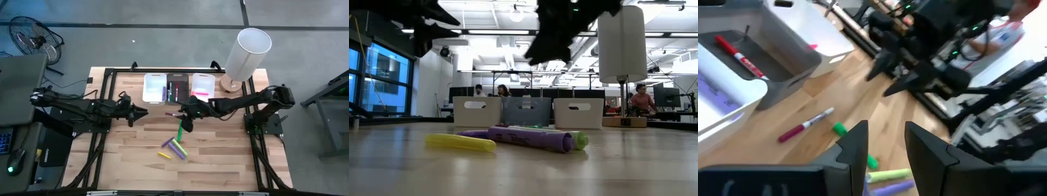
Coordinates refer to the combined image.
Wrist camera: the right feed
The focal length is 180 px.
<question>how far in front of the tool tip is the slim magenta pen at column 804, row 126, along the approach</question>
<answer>About 18.7 centimetres, forward only.</answer>
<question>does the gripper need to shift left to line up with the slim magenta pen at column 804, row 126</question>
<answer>yes</answer>
